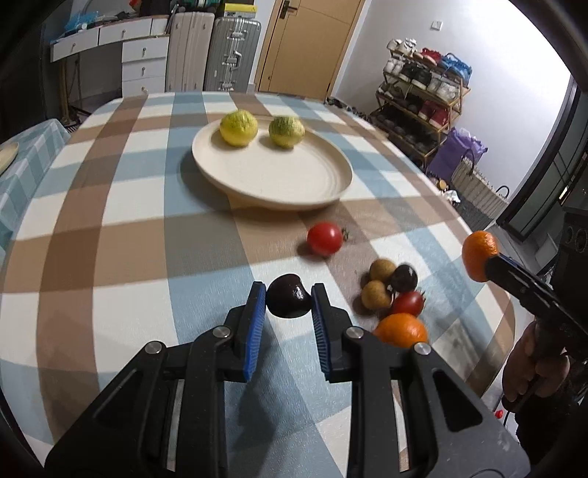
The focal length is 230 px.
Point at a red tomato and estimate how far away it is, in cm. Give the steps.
Pixel: (325, 236)
Opposite edges: (309, 247), (341, 229)
Size in pixels = sqrt((341 - 309)^2 + (247 - 229)^2) = 37 px
True size: about 3.2 cm
Distance from the camera = focal length * true size / size in pixels = 230 * 3.2 / 37 = 19.9 cm
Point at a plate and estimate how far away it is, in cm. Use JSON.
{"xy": [311, 175], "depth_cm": 28.3}
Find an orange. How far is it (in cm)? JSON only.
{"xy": [397, 329], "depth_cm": 13.0}
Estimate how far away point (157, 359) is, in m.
0.06
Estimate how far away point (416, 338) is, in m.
0.12
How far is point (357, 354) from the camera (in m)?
0.07
